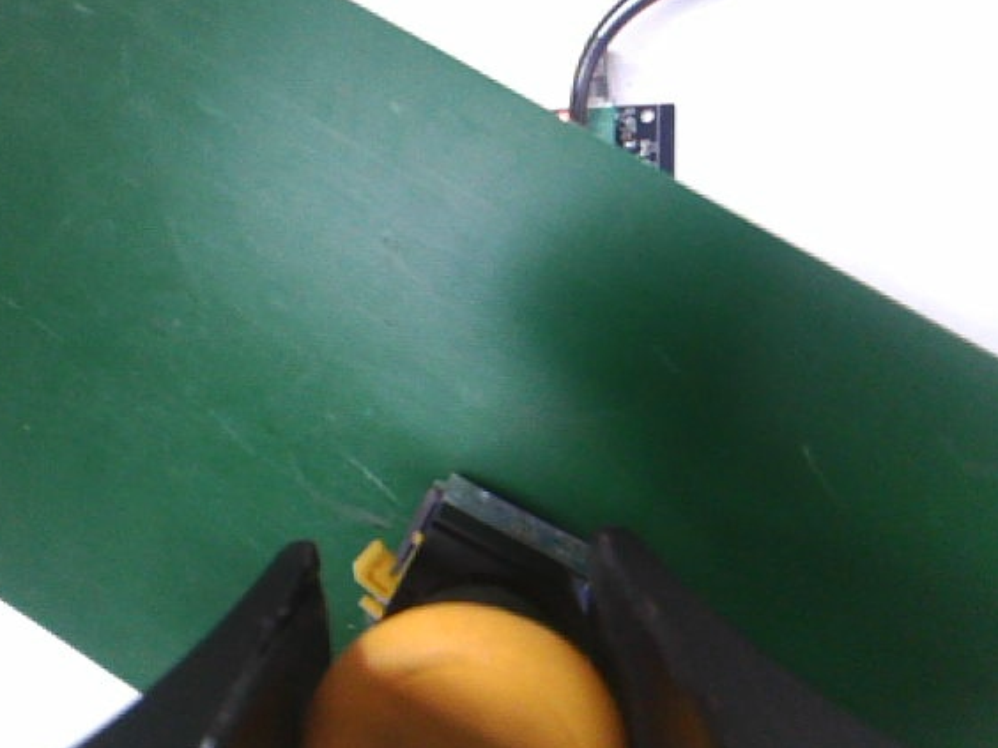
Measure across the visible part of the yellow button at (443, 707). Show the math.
Physical span: about 3.2 cm
Opposite edges: (312, 707), (614, 707)
Apparent span = 614 - 312 = 302 px
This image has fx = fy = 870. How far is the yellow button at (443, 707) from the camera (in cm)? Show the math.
Distance = focal length * physical span / apparent span = 870 * 3.2 / 302 = 9.2 cm
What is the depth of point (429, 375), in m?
0.17
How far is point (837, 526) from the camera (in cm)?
16.1
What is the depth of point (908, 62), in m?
0.21
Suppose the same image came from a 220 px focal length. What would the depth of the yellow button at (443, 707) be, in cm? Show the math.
Distance = focal length * physical span / apparent span = 220 * 3.2 / 302 = 2.3 cm
